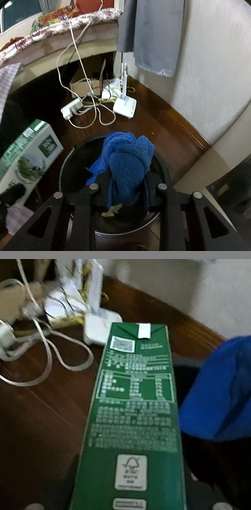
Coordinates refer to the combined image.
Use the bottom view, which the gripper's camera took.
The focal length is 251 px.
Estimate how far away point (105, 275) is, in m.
0.799
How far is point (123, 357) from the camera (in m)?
0.138
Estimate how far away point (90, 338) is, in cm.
63.2
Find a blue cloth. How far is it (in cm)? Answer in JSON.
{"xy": [245, 389], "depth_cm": 19.6}
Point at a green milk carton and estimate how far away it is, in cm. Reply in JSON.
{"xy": [135, 422], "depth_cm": 10.4}
